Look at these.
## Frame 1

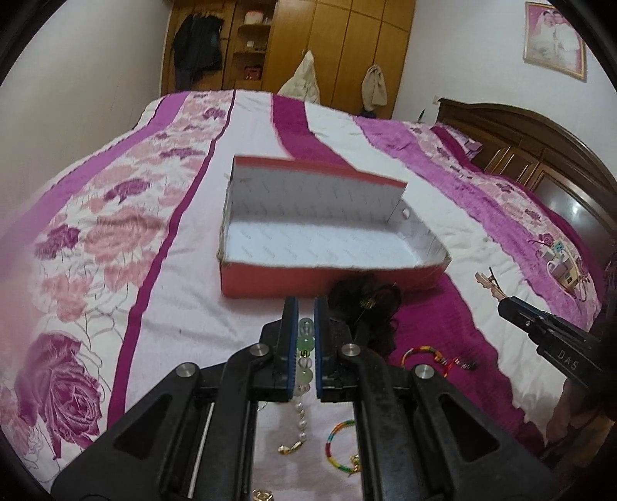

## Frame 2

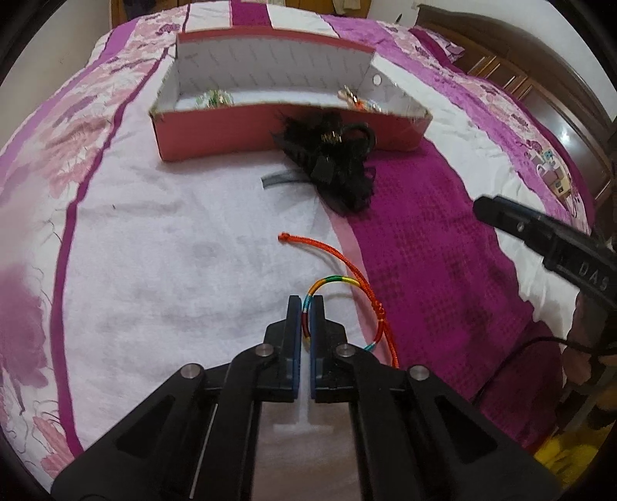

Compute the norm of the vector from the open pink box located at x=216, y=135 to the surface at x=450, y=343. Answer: 22.6 cm
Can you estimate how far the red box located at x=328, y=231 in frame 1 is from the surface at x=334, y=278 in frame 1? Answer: 13.4 cm
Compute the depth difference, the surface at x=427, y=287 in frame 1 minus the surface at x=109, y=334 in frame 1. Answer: 12.9 cm
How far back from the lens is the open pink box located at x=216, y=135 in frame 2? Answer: 15.7 cm
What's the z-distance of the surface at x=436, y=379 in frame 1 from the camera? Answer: 5.8 cm
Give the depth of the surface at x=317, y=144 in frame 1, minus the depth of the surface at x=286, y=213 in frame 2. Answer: 62.6 cm
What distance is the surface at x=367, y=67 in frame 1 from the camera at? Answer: 206.8 cm
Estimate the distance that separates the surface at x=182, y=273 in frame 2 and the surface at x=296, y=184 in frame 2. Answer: 10.1 cm
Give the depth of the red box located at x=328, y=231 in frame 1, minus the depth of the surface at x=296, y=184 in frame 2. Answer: 17.0 cm
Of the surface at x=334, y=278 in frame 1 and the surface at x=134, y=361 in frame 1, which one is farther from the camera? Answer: the surface at x=334, y=278 in frame 1
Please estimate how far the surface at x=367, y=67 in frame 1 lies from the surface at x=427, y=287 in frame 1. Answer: 281.3 cm
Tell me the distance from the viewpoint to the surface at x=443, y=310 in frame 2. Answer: 14.1 cm
